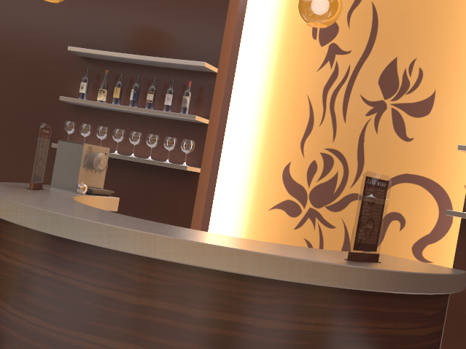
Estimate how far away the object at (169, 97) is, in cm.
555.7
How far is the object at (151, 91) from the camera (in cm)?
561.9
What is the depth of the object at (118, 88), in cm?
572.4
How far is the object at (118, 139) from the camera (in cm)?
569.9
